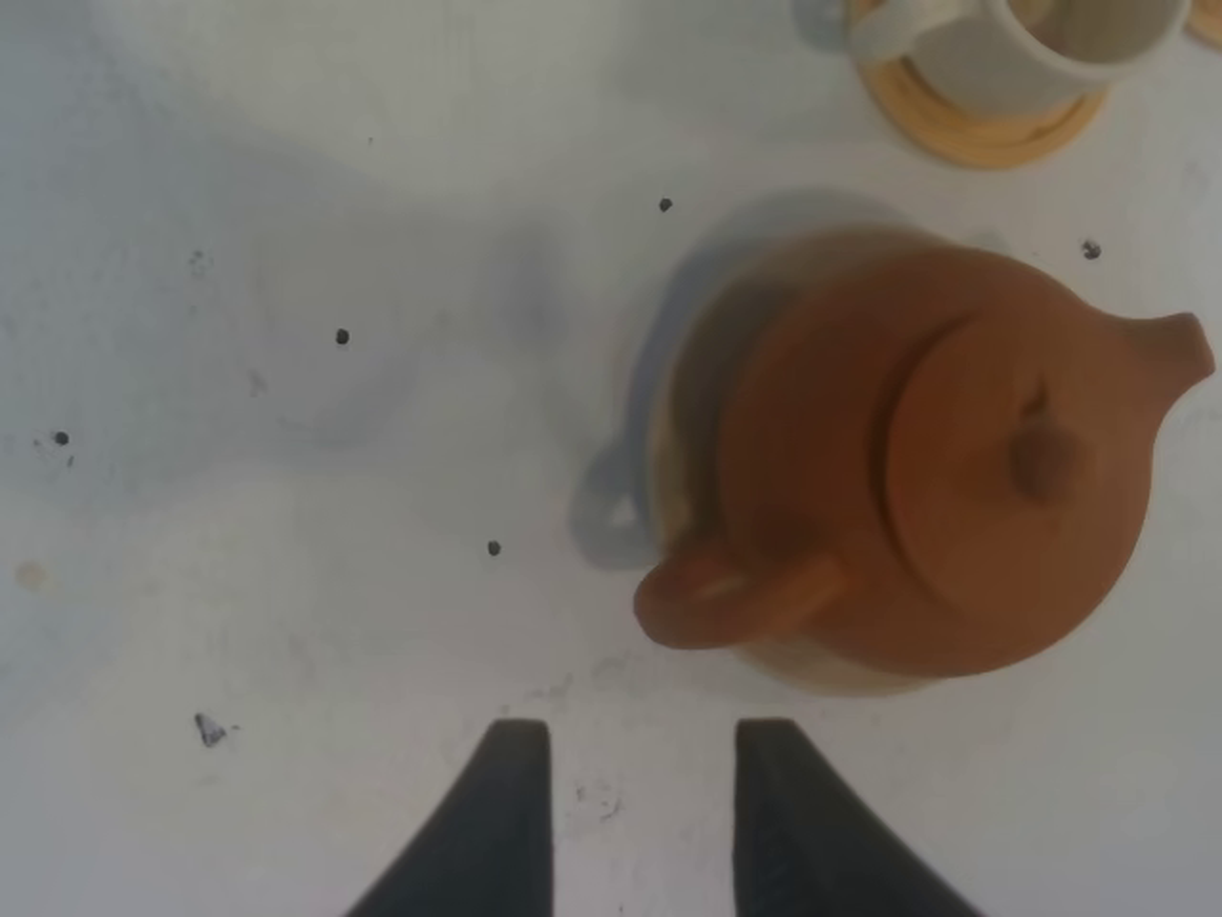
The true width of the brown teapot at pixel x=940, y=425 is 8.5 cm.
